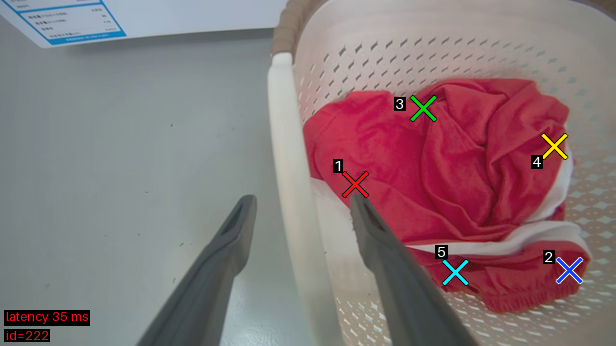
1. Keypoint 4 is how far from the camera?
Around 7.0 in
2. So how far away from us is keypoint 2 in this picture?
Around 6.2 in
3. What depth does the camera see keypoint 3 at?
Around 8.9 in
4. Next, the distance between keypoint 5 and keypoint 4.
Around 5.0 in
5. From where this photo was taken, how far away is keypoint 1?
Around 8.4 in
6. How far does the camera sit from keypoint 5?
Around 7.8 in
